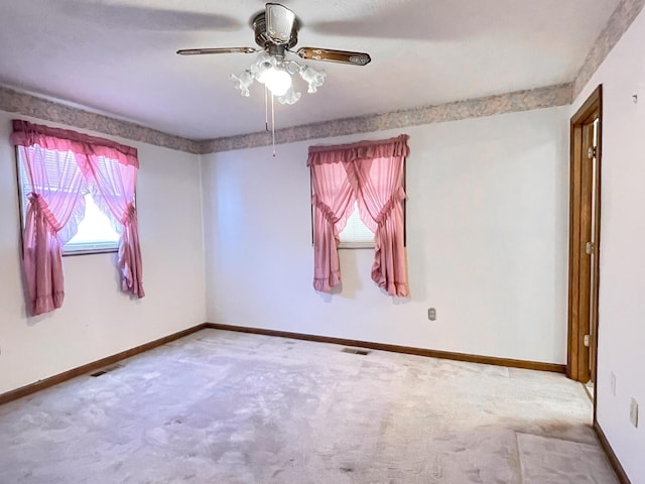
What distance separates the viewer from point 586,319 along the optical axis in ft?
9.68

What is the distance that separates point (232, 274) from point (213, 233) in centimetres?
60

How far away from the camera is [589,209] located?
286cm

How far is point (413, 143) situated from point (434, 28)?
1.54 metres

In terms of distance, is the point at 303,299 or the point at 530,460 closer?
the point at 530,460

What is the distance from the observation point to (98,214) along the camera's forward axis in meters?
3.53

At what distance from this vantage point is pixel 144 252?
157 inches

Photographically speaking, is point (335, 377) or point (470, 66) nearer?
point (470, 66)

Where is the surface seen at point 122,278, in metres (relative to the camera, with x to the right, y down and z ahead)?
(-2.05, 0.38, 3.71)

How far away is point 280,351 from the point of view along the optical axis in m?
3.84

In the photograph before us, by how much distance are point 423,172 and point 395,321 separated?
152 centimetres

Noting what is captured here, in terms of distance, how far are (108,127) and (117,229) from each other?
1010 mm

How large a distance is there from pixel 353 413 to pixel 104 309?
2636mm

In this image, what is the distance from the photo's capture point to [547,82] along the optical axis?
2932 millimetres

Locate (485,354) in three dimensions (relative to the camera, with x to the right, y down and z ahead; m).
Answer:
(1.53, 1.06, 3.41)

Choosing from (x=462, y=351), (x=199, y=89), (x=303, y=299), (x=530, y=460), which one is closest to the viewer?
(x=530, y=460)

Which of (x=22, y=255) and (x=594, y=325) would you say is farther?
(x=22, y=255)

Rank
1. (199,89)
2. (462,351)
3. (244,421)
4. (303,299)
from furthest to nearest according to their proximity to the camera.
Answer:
(303,299) > (462,351) > (199,89) > (244,421)

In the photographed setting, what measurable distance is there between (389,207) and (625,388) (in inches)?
89.0

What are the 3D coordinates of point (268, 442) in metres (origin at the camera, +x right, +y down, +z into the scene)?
(-0.33, 1.23, 2.23)

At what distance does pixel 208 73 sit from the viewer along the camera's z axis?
2.61m

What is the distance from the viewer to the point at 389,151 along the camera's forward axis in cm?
358

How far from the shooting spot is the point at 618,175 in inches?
75.9
